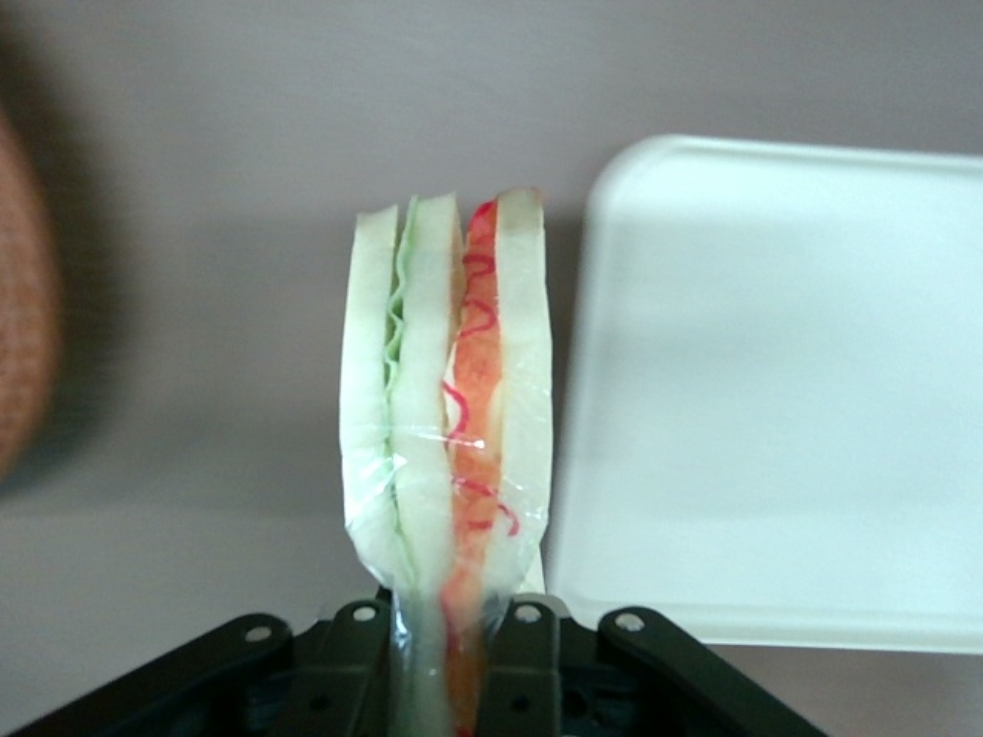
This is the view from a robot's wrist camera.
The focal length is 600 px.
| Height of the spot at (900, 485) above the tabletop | 0.0 centimeters |
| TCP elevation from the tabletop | 13.4 centimeters |
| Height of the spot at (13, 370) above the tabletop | 5.3 centimeters |
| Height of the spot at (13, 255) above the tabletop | 5.4 centimeters |
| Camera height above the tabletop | 26.5 centimeters |
